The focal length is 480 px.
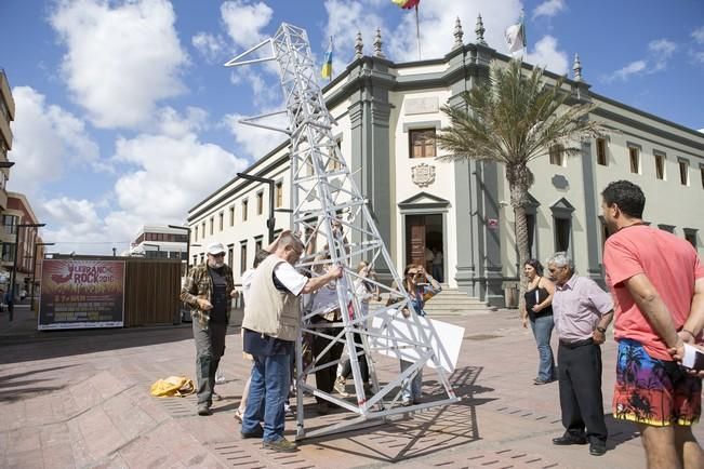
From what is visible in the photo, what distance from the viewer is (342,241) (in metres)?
4.83

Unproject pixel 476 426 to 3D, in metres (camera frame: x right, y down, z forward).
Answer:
(1.17, 1.80, 4.47)

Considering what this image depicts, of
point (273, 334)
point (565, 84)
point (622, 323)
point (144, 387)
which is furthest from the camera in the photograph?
point (565, 84)

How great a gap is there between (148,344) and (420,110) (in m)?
13.7

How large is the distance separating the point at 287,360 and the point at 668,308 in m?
2.69

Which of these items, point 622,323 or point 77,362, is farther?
point 77,362

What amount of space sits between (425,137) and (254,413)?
17076mm

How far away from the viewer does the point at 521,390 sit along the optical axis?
19.6 ft

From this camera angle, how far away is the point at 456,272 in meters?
18.7

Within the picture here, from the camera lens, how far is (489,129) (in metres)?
16.2

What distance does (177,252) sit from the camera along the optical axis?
73.0 metres

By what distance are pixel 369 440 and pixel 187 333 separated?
12055 mm

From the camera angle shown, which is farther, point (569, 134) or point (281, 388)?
point (569, 134)

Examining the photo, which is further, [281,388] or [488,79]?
[488,79]

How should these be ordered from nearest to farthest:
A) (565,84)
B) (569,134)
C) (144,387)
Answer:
(144,387) < (569,134) < (565,84)

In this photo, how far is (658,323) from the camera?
219 centimetres

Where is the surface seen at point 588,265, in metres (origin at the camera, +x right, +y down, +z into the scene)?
(10.81, 1.41, 21.78)

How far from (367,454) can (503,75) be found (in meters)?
14.5

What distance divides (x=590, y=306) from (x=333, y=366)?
2679mm

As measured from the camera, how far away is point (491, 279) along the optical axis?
715 inches

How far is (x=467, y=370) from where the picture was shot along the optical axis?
291 inches

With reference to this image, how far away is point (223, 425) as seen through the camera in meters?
4.45

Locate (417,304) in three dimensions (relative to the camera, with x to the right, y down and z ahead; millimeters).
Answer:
(779, 823, 5633)
